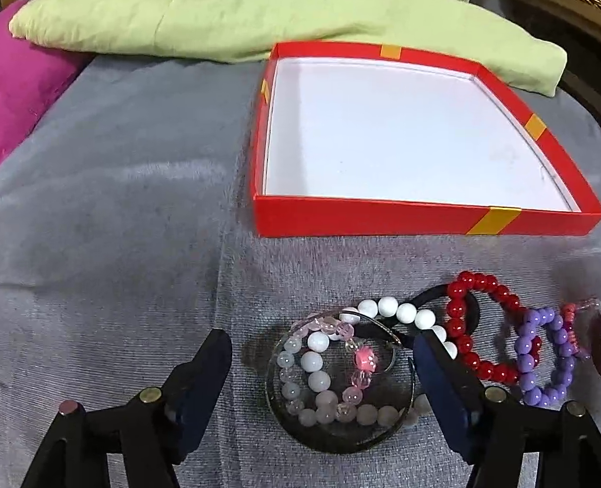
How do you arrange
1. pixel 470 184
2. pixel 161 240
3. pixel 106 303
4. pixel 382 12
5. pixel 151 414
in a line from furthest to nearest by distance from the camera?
pixel 382 12 → pixel 470 184 → pixel 161 240 → pixel 106 303 → pixel 151 414

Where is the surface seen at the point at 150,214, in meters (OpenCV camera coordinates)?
(-0.099, -0.020, 0.183)

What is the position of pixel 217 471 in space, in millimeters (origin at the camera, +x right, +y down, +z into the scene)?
(-38, 99, 102)

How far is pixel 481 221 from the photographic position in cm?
15.6

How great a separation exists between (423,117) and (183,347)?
0.260 metres

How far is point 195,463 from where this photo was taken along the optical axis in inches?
4.02

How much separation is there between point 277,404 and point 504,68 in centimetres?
49.9

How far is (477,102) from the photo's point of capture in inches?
10.88

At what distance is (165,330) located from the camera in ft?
0.451

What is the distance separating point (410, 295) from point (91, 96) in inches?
17.04

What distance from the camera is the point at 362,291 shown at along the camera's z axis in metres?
0.150

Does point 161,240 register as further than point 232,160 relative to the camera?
No

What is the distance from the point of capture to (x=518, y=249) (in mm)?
163

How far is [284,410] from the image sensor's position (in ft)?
0.381

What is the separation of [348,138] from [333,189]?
58 mm

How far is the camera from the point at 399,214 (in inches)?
6.02

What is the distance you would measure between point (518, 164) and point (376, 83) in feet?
0.536

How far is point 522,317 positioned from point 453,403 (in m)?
0.098

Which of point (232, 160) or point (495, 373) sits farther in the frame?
point (232, 160)

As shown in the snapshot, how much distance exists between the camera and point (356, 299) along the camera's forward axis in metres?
0.147

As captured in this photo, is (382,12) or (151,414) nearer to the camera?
(151,414)

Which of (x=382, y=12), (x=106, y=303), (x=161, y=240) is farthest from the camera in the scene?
(x=382, y=12)

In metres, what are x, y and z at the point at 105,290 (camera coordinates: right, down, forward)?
(-0.114, 0.026, 0.150)
